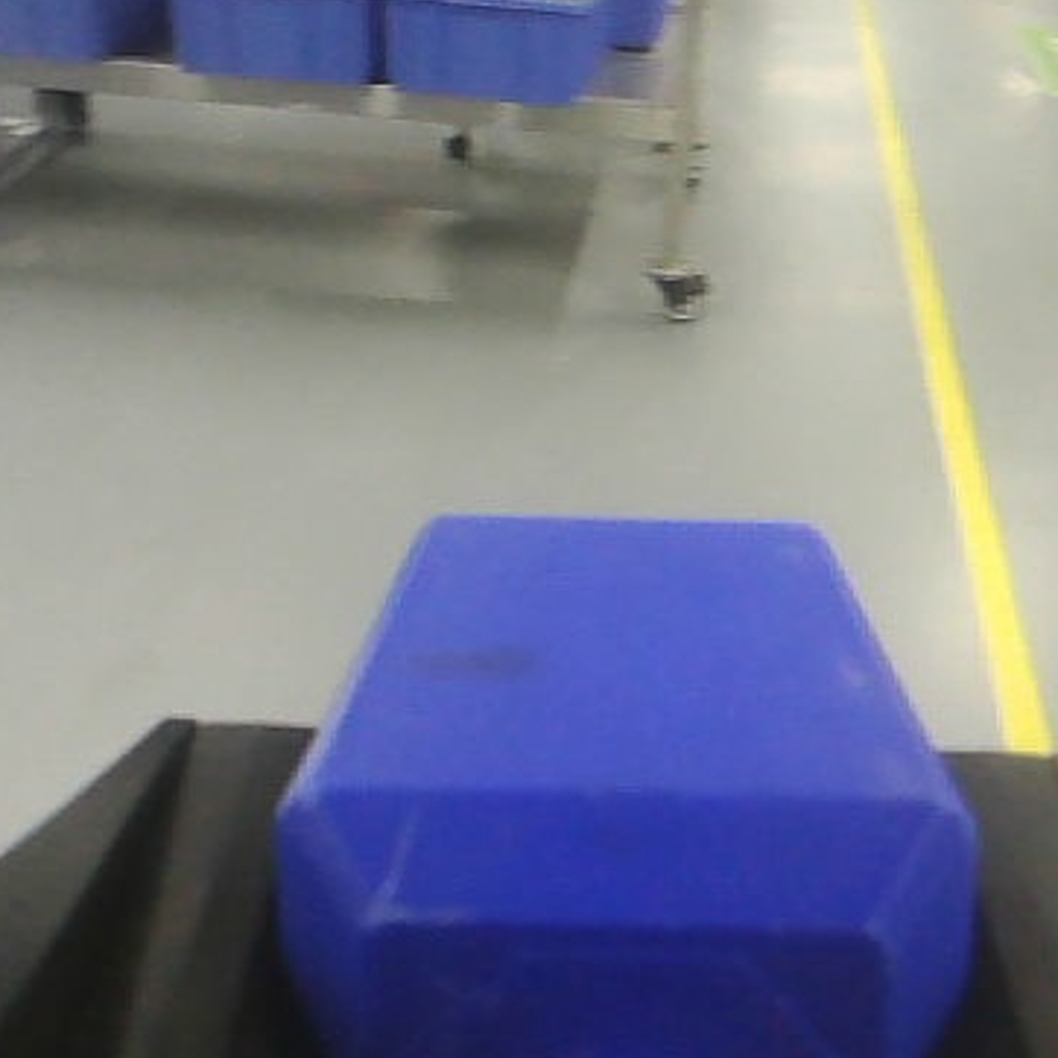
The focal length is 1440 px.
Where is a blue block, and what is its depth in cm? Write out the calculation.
Position in the image: (626, 831)
Edge pixels: (280, 899), (970, 912)
Span in the image = √((970 - 280)² + (912 - 899)²) = 690 px
Physical span ≈ 4.3 cm
Depth = focal length · physical span / span in the image = 1440 · 4.3 / 690 = 9.0 cm
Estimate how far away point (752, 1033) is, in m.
0.082
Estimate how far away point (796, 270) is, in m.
2.800
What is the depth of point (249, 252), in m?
2.751
